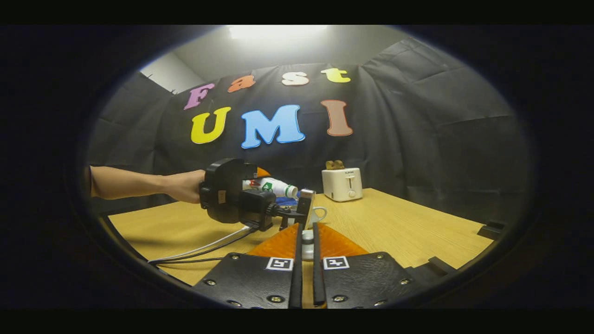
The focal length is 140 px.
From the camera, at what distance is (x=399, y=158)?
2.054 ft

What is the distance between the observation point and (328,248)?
0.09 metres

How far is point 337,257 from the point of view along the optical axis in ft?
0.23

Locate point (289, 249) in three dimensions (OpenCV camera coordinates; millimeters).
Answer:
(-6, 61, 92)

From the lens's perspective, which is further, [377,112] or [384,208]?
[377,112]

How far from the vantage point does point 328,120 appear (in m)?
0.71

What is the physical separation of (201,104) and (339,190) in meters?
1.17

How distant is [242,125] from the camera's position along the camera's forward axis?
720mm

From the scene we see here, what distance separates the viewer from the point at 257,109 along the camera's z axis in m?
0.72

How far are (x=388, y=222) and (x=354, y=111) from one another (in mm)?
734

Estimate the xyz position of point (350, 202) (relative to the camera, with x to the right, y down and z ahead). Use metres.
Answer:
(0.201, 0.103, 0.503)

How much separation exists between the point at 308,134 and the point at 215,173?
0.63 m

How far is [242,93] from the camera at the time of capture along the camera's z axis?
0.72 meters

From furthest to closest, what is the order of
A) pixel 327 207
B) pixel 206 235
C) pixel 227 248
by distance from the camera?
pixel 327 207 > pixel 206 235 > pixel 227 248

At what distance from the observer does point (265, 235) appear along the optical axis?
11.54 inches

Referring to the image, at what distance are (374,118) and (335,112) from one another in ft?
0.79

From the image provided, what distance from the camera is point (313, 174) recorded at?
29.26 inches

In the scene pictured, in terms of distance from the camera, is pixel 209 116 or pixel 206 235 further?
pixel 209 116

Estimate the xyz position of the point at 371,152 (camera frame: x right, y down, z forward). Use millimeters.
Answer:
(417, -163, 703)

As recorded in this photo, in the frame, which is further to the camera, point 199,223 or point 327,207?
point 327,207

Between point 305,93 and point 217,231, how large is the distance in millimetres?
890

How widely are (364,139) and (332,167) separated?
0.32m

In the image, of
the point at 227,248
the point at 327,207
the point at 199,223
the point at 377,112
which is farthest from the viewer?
the point at 377,112
